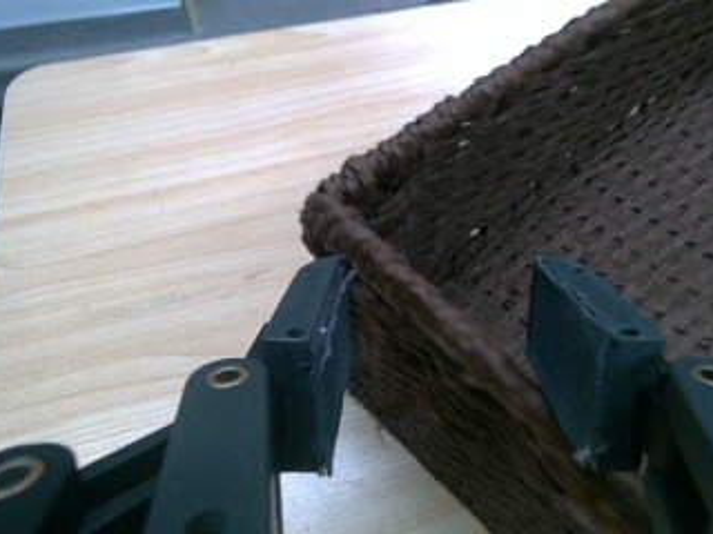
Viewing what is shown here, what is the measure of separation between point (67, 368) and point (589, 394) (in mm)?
231

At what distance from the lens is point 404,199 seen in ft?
0.594

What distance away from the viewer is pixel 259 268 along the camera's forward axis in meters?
0.255

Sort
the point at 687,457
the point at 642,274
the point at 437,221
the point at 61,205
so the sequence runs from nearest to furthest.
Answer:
the point at 687,457
the point at 437,221
the point at 642,274
the point at 61,205

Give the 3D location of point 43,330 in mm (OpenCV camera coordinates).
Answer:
(-149, 30, 240)

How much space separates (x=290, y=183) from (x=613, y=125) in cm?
19.4

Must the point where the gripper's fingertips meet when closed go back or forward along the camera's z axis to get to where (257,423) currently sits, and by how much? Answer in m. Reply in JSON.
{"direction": "back", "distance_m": 0.052}

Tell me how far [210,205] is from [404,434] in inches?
6.51

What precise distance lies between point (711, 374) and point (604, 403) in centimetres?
1.5

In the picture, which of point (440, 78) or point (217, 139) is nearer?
point (217, 139)

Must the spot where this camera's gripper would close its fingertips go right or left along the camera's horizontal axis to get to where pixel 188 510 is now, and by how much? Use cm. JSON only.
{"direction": "left", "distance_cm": 3.4}

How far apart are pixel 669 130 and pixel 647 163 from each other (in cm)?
3.5

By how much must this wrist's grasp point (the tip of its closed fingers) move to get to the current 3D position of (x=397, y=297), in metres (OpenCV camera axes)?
(-0.007, 0.000, 0.006)

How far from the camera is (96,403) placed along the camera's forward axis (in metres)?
0.220

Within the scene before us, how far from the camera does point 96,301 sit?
9.74 inches

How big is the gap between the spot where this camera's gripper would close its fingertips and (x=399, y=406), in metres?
0.083

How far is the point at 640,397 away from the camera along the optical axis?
70mm

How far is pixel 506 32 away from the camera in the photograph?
357mm

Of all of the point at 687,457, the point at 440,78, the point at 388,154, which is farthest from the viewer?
the point at 440,78

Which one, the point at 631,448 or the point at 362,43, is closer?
the point at 631,448

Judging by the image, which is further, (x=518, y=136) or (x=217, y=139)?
(x=217, y=139)

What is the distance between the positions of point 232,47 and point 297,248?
182mm

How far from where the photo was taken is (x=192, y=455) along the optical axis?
56 mm

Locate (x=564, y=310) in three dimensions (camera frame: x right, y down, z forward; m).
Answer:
(0.037, 0.008, 0.082)

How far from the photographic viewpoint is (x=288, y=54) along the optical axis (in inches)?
13.65

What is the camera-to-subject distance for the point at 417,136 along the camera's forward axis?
0.172 metres

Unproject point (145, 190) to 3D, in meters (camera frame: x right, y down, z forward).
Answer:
(-0.120, -0.044, 0.284)
